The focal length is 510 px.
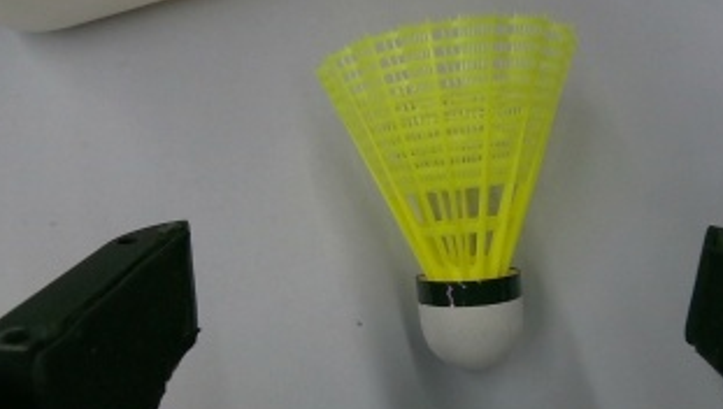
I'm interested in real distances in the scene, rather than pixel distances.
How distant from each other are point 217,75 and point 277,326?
0.286ft

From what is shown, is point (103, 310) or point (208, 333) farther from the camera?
point (208, 333)

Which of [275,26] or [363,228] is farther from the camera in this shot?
[275,26]

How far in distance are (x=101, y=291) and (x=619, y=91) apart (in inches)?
5.89

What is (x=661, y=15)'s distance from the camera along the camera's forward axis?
0.157 metres

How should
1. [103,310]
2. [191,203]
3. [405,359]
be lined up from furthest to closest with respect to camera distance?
1. [191,203]
2. [405,359]
3. [103,310]

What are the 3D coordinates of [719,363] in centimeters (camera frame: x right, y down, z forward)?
(6.0, 2.7, 8.1)

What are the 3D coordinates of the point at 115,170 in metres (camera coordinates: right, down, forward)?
(-0.081, -0.011, 0.170)

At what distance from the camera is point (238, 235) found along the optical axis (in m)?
0.158

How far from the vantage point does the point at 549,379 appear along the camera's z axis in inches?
5.26

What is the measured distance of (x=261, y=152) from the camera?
0.164 metres

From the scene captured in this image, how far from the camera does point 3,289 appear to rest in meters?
0.165

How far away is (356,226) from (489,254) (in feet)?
0.156

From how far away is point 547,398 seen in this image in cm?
13.2

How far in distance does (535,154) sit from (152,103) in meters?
0.128

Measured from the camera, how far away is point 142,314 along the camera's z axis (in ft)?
0.245

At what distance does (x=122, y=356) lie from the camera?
7.0cm

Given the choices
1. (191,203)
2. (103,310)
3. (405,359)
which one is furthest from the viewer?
(191,203)

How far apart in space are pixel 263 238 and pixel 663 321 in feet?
0.382

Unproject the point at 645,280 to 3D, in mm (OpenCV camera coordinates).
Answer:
(79, 21, 137)

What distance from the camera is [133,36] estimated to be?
184 mm

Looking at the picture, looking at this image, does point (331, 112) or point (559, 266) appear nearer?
point (559, 266)

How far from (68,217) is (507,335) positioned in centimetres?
14.1
